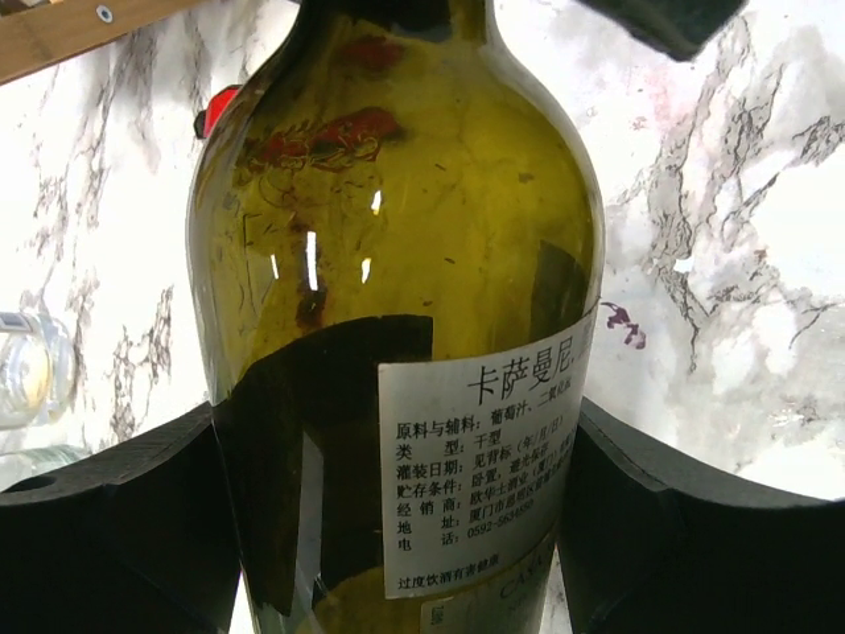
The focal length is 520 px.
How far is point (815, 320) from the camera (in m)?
0.194
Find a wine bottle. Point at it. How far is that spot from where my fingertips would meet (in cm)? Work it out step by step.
Where the fingertips would meet: at (403, 389), depth ≈ 14.9 cm
Wine bottle: at (398, 234), depth ≈ 6.6 cm
Forward = object depth − fingertip depth = 6.6 − 14.9 = -8.3 cm
Right of the fingertips ≈ 0.3 cm
Down from the fingertips ≈ -3.0 cm
Total distance = √(forward² + right² + down²) = √((-8.3)² + 0.3² + (-3.0)²) = 8.8 cm
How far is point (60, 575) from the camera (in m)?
0.062
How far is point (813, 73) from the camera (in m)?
0.200
